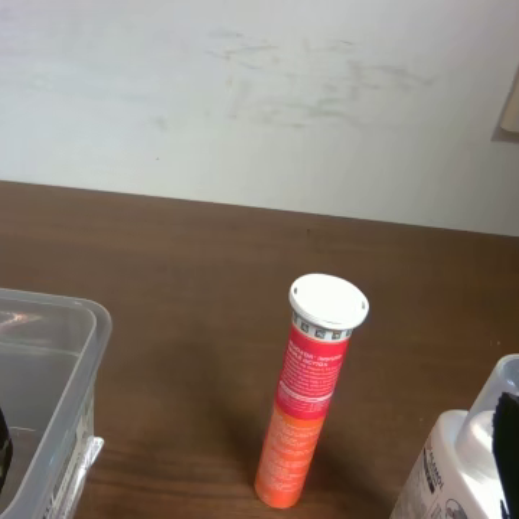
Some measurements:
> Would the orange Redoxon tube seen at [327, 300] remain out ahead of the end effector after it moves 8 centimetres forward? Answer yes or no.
yes
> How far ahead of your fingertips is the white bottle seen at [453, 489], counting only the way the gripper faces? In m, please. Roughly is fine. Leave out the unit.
0.06
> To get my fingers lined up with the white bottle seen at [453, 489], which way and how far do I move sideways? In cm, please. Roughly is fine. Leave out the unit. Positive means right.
9
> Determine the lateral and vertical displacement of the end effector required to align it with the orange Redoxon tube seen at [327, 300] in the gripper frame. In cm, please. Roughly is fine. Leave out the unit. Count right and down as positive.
(4, 3)
